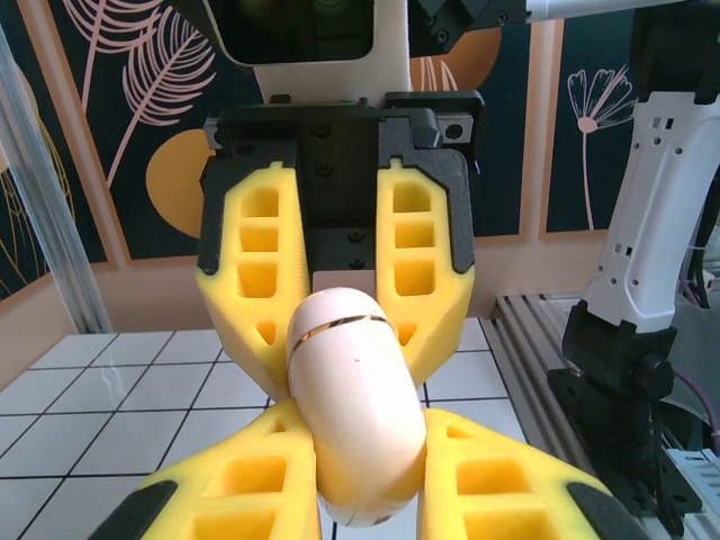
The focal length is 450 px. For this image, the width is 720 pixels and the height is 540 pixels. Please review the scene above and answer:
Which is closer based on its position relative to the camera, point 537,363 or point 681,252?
point 681,252

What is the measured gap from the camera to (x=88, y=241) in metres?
0.757

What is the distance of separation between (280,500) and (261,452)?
13 mm

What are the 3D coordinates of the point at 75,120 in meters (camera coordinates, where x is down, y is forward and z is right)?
(-0.232, 0.675, -0.432)

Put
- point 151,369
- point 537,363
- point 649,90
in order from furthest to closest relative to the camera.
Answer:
point 151,369 → point 537,363 → point 649,90

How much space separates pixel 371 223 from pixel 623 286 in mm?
311

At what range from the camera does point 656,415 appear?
1.389 feet

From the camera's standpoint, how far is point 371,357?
78 millimetres

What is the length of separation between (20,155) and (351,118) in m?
0.750

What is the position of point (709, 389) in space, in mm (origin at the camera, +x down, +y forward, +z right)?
(142, 535, 427)

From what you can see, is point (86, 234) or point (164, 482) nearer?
point (164, 482)

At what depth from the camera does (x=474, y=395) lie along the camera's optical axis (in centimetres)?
54.7

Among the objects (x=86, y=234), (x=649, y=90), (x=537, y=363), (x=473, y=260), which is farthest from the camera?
(x=86, y=234)

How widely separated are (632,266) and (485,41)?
0.396 meters

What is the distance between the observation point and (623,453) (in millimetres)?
435

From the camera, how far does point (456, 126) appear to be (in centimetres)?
15.4

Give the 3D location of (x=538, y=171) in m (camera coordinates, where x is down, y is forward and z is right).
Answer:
(-0.155, 0.680, 0.277)

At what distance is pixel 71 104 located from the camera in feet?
2.181

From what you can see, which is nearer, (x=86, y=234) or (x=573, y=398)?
(x=573, y=398)

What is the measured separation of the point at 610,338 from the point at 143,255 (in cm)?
70.9

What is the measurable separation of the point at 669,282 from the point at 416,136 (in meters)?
0.348

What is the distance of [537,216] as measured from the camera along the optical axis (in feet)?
2.325

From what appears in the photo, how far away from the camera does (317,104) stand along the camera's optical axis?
6.06 inches
